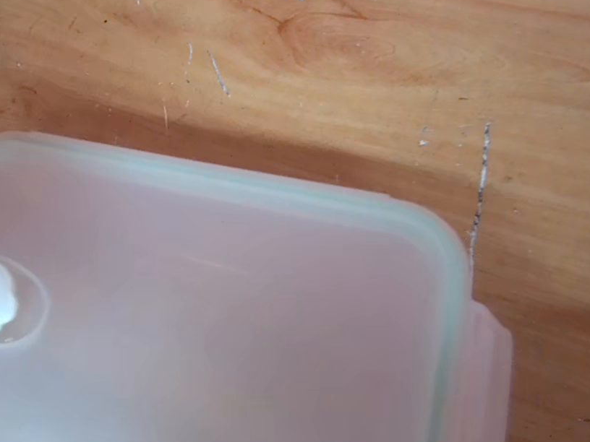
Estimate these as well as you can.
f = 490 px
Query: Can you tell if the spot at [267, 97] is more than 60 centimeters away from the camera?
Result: No.
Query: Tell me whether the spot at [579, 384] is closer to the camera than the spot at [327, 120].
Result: Yes.
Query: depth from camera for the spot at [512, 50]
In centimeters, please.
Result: 30.3
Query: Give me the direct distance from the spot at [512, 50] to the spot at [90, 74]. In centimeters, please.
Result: 22.8
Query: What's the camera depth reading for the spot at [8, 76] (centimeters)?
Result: 28.9
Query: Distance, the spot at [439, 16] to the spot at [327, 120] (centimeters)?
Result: 8.2
